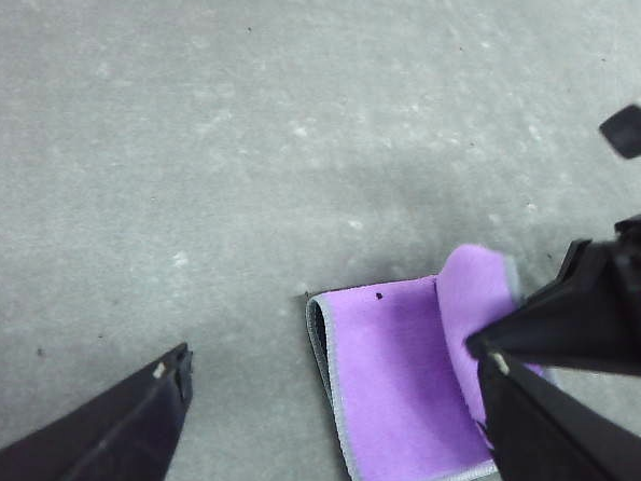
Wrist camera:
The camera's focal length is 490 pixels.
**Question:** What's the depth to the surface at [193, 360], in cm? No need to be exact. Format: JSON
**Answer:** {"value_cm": 27}

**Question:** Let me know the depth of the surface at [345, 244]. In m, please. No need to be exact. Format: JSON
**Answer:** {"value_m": 0.34}

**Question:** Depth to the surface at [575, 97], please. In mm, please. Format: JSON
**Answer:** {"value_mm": 545}

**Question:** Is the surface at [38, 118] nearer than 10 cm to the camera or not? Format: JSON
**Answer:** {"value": false}

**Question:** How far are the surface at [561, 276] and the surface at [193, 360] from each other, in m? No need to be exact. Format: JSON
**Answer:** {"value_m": 0.20}

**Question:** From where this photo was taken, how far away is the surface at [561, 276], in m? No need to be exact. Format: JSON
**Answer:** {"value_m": 0.24}

